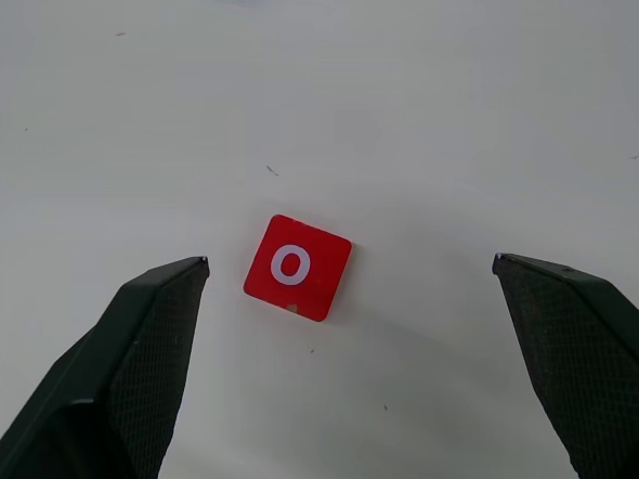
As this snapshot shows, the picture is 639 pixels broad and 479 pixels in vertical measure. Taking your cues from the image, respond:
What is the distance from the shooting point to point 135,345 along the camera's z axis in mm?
64

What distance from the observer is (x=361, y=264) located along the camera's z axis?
0.16 metres

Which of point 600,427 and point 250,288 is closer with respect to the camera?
point 600,427

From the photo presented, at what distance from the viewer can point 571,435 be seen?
76 millimetres

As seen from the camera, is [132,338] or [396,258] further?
[396,258]

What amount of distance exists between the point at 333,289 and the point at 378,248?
28 mm

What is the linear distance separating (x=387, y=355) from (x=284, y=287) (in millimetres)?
46

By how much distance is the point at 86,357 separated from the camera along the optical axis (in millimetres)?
61

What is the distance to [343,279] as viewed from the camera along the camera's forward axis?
0.16 metres

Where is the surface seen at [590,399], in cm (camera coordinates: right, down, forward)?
(4.4, 2.6, 7.1)

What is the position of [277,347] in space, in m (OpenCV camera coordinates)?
(-0.015, 0.040, 0.159)

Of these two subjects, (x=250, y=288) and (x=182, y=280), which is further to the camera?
(x=250, y=288)

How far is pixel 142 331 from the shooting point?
6.6cm

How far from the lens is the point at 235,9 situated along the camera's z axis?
0.641 ft

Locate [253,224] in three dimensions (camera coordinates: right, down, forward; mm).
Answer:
(-26, -6, 169)

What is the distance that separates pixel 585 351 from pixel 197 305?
0.08 metres

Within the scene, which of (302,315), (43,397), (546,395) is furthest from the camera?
(302,315)

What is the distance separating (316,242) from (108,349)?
0.09 meters

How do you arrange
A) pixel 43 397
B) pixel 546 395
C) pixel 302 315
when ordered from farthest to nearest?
pixel 302 315, pixel 546 395, pixel 43 397

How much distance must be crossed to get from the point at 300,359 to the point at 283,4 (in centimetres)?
15.8

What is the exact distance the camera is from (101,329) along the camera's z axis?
0.07m

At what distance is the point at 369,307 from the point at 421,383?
0.03 metres

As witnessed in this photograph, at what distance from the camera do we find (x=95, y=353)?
0.06m
